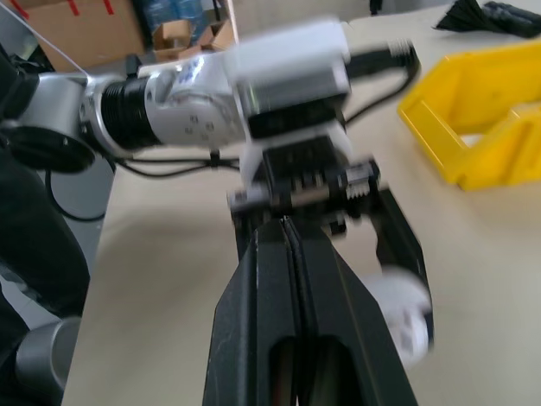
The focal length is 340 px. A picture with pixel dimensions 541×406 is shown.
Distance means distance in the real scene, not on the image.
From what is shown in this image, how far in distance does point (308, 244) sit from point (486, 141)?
0.236 meters

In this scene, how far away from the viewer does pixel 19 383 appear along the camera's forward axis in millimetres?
341

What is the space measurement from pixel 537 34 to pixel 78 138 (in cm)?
62.5

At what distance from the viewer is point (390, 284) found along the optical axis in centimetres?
13.8

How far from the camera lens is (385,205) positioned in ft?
0.539

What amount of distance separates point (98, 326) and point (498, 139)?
0.319m

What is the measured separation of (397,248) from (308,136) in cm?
6.8

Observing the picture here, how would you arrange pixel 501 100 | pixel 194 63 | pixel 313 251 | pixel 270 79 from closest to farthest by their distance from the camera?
pixel 313 251 < pixel 270 79 < pixel 194 63 < pixel 501 100

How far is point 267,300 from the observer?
6.2 centimetres

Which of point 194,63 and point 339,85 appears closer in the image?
point 339,85

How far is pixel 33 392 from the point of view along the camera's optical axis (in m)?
0.338

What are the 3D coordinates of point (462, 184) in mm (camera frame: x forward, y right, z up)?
(285, 161, 15)

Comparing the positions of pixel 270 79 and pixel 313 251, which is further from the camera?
pixel 270 79

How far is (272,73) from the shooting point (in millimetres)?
141

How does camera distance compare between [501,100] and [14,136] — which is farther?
[501,100]

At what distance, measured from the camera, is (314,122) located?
165 millimetres

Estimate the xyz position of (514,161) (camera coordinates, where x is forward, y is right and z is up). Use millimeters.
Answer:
(266, 191, 32)

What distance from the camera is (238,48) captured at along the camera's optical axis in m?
0.141

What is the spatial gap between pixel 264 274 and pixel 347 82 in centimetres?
11.3

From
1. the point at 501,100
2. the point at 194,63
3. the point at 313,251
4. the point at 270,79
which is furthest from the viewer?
the point at 501,100

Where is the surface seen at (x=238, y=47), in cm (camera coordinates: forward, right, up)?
(14.2, -1.3, 6.5)

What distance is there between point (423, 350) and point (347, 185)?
0.075m

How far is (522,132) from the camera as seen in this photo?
245 mm
